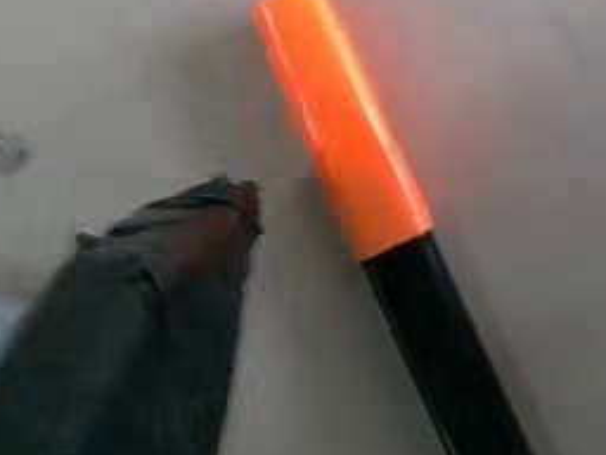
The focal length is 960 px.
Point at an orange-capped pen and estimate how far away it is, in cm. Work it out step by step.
Pixel: (408, 259)
Opposite edges: (408, 372), (482, 339)
Size in pixels = sqrt((482 - 408)**2 + (372 - 339)**2) = 81 px
True size ~ 1.0 cm
Depth = focal length * true size / size in pixels = 960 * 1.0 / 81 = 11.9 cm
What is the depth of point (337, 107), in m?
0.13
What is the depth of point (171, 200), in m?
0.09
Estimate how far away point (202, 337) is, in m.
0.08
